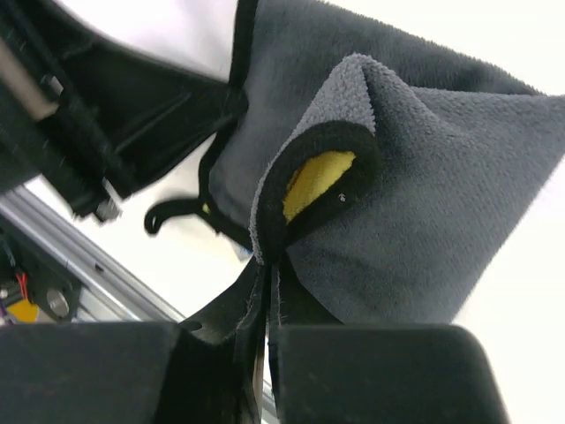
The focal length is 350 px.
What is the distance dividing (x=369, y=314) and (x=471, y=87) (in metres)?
0.110

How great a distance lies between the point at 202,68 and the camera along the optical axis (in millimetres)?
207

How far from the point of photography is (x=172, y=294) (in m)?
0.290

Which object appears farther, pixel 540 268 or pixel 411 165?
pixel 540 268

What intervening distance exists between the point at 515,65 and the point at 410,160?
6.3 cm

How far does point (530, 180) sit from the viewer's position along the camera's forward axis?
13.3 centimetres

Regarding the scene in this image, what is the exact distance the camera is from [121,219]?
28.5 cm

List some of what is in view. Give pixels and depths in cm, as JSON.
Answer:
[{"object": "rail", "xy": [79, 274], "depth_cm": 32.3}]

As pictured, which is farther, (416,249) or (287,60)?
(287,60)

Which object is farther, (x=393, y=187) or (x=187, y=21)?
(x=187, y=21)

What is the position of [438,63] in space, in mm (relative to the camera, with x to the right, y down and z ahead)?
(67, -65, 149)

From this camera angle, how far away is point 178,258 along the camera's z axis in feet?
0.891

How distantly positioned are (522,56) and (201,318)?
16.0 centimetres

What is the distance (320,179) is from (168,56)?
0.148m

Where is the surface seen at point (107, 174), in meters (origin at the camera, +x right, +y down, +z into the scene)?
(-0.076, -0.017, 0.149)

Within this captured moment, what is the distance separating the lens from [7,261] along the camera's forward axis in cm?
34.7

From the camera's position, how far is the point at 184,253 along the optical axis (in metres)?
0.267

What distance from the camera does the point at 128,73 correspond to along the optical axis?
0.148 metres
